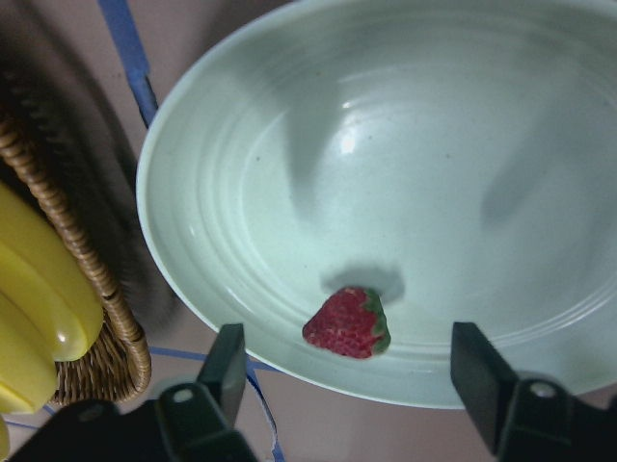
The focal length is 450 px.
[request] How far past the fingertips, in the pointing direction, is the red strawberry? Report lengths in cm. Leave out the unit.
[reply] 2.8
[request] What planar nudge makes the fingers point straight at the plate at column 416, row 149? Report lengths in cm. Leave out the unit. Positive means left and down.
[reply] -2.1, -6.6
[request] Find the depth of the plate. Report lengths in cm. Leave out the unit.
[reply] 14.2
[request] In the left-right direction, how far is the red strawberry from the fingers? Report lengths in cm. Leave out the unit. Positive means left.
[reply] -0.2
